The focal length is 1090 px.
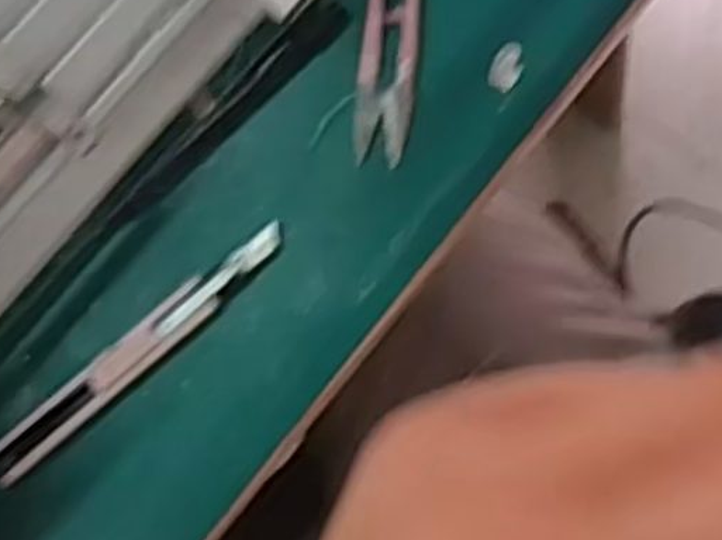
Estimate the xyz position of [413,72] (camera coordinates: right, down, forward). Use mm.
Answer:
(22, -84, 461)

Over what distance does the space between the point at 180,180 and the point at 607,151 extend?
0.843 meters

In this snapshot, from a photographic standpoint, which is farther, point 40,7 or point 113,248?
point 113,248

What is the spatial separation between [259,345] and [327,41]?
0.440ft

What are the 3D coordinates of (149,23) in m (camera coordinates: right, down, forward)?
(-0.081, -0.096, 0.427)

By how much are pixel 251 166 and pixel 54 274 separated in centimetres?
9.0

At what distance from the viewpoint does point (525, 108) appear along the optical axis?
0.462 meters

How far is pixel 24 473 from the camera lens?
0.448 metres

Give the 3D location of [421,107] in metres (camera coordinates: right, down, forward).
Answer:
(0.026, -0.069, 0.461)

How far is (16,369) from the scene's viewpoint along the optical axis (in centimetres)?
45.6

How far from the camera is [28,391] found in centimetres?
45.7

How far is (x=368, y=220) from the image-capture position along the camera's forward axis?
456mm

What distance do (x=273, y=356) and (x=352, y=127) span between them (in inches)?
3.97

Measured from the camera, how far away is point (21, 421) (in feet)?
1.484

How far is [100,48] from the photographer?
0.418 m

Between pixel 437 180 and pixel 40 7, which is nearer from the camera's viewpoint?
pixel 40 7

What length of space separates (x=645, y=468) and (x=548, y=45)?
352 mm

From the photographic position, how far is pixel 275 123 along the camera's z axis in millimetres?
469

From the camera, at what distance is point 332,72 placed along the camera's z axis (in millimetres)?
469

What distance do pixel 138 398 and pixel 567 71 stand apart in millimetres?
224
